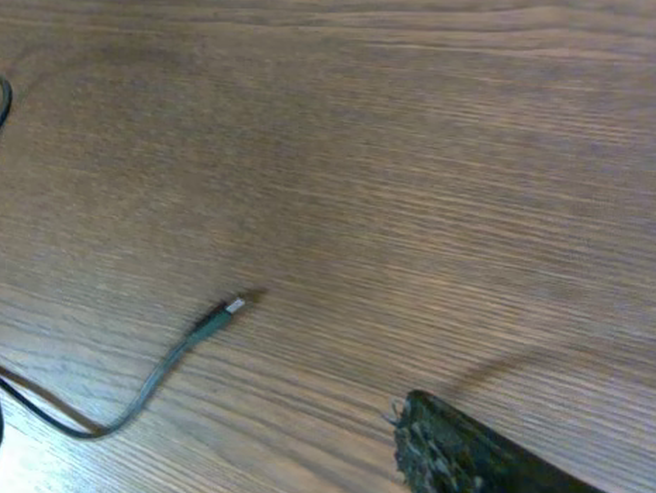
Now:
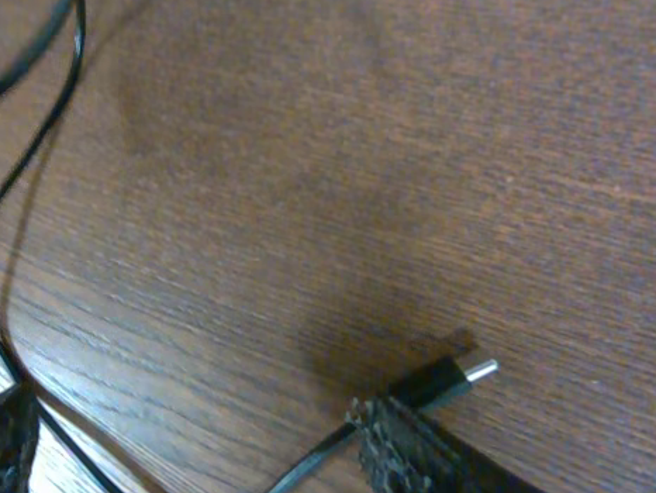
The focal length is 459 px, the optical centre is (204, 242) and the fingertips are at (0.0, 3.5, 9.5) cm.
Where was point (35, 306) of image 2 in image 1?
out of view
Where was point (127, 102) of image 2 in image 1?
[28, 158]
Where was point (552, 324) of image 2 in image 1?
[276, 273]
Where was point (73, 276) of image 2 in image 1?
[8, 285]
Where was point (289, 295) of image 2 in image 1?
[139, 277]
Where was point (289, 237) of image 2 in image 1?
[135, 240]
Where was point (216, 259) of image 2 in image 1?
[94, 261]
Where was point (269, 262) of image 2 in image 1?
[125, 258]
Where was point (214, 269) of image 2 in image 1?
[94, 267]
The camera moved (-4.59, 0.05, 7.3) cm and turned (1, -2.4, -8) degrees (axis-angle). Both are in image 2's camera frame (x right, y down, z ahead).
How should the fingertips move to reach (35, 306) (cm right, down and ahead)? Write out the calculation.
In image 1: out of view, so can't triangulate
Depth by eye ≈ 16.4 cm
Right of the camera = (x - centre x) * depth / focal length = (35 - 204) * 16.4 / 459 = -6.0 cm
Down from the camera = (y - centre y) * depth / focal length = (306 - 242) * 16.4 / 459 = 2.3 cm
Offset = (right, down, depth) - fingertips = (-6.0, 2.3, 16.4) - (0.0, 3.5, 9.5) = (-6.0, -1.2, 6.9) cm
If I closed now, would that point be between the fingertips? no
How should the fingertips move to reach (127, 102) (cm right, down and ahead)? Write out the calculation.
In image 1: (28, 158)
Lens distortion: small
Corrected for the turn = (28, 158) rotated by (-1, 2.4, 8) degrees = (63, 145)
Disparity in x = 63 - 127 = -64 px
Pixels from centre = 63 - 204 = -141 px
Depth = (focal length * move right - pixels from centre * move ahead) / disparity = (459 * (-4.59) - (-141) * 7.3) / (-64) = (-2106.81 - (-1029.3)) / (-64) = -1077.51 / (-64) = 16.8 cm
Right of the camera = (x - centre x) * depth / focal length = (127 - 204) * 16.8 / 459 = -2.8 cm
Down from the camera = (y - centre y) * depth / focal length = (102 - 242) * 16.8 / 459 = -5.1 cm
Offset = (right, down, depth) - fingertips = (-2.8, -5.1, 16.8) - (0.0, 3.5, 9.5) = (-2.8, -8.6, 7.3) cm
If I closed now, would that point be between the fingertips? no
